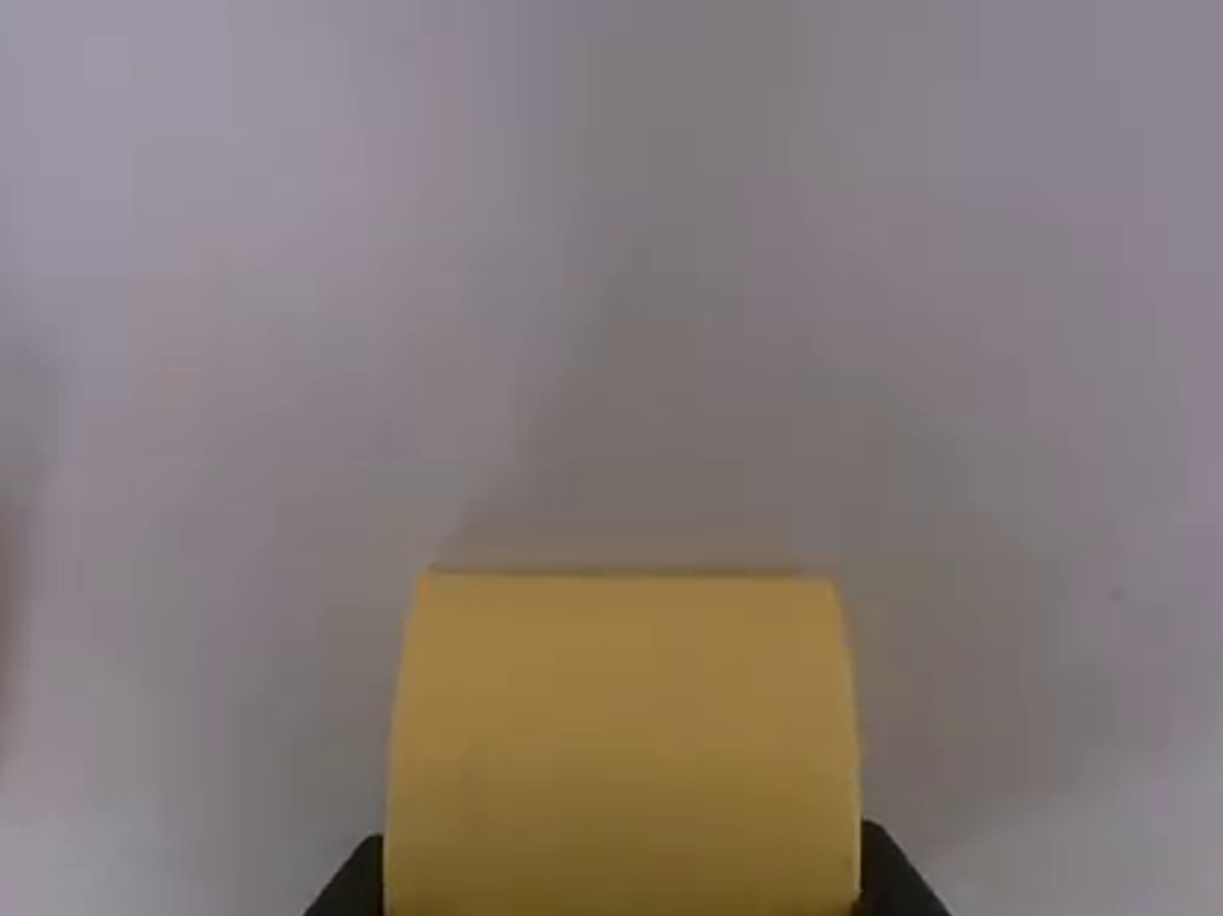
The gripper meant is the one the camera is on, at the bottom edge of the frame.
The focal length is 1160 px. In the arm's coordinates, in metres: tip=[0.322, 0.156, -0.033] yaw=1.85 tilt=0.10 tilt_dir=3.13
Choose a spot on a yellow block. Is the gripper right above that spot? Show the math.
Yellow block: at (629, 737)
Spot straight below the gripper: (616, 896)
Error right in the picture ~ 0.000 m
Error up in the picture ~ 0.022 m
Picture right, in the arm's axes = (cos(yaw), sin(yaw)) = (cos(1.85), sin(1.85)) = (-0.276, 0.961)
Picture up, in the arm's axes = (-sin(yaw), cos(yaw)) = (-0.961, -0.276)
Move = error right * picture right + error up * picture up = 0.000 * (-0.276, 0.961) + 0.022 * (-0.961, -0.276) = (-0.021, -0.006) m
Goal = tip + move = (0.322, 0.156) + (-0.021, -0.006) = (0.301, 0.150) m
Length of the move = sqrt((-0.021)**2 + (-0.006)**2) = 0.022 m
Lined up (within 0.02 m)? 0.022 >= 0.02, so no
